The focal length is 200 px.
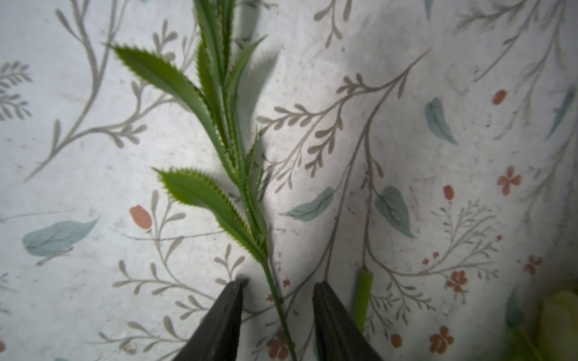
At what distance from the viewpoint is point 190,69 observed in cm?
8.1

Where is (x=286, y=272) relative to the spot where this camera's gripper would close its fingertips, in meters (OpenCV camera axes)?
(0.003, -0.007, 0.004)

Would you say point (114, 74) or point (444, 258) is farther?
point (444, 258)

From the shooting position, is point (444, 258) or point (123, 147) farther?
point (444, 258)

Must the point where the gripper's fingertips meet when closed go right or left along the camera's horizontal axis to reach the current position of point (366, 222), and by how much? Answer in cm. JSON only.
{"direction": "right", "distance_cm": 4.2}

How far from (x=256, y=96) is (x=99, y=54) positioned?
0.197 feet

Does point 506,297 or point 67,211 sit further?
point 506,297

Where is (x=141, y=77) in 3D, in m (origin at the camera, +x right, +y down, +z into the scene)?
(-0.054, -0.036, 0.079)

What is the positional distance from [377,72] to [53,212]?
0.148 meters

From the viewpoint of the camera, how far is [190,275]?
93mm

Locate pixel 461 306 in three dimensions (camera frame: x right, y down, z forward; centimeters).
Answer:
(10.3, 6.9, 11.5)

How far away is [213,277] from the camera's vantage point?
9.5 cm

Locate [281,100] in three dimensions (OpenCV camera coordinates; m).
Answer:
(0.001, -0.031, 0.087)

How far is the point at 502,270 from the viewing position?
0.377 ft

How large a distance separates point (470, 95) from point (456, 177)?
3.8cm

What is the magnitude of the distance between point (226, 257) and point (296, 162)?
0.052m

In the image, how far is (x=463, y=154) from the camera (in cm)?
10.1

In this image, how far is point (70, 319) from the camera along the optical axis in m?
0.090

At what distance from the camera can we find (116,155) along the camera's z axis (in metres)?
0.082

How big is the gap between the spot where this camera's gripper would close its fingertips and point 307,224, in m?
0.032

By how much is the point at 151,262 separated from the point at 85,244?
1.06 inches

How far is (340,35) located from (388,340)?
14.8 centimetres

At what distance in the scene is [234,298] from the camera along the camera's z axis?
0.085m

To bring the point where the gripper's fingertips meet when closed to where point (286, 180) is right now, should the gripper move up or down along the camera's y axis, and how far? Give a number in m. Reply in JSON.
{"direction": "up", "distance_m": 0.049}

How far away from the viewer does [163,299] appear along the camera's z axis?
0.093 metres
